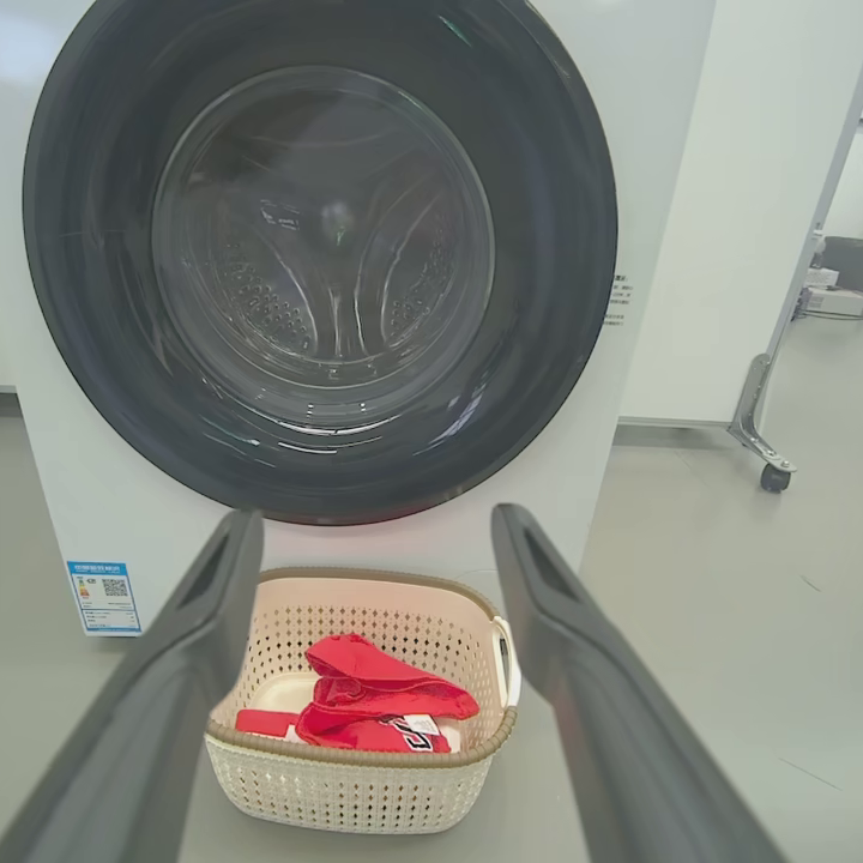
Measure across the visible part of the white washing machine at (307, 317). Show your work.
Real span ≈ 60.5 cm
Edges: (4, 317), (637, 317)
Span in the image = 637 − 4 = 633 px
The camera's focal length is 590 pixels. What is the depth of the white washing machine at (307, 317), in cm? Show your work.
Depth = focal length × real span ÷ span in the image = 590 × 60.5 ÷ 633 = 56.4 cm
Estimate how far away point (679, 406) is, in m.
1.28
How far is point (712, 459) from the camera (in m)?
1.37
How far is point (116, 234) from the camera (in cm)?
51.7
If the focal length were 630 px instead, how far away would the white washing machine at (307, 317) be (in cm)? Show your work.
Depth = focal length × real span ÷ span in the image = 630 × 60.5 ÷ 633 = 60.2 cm
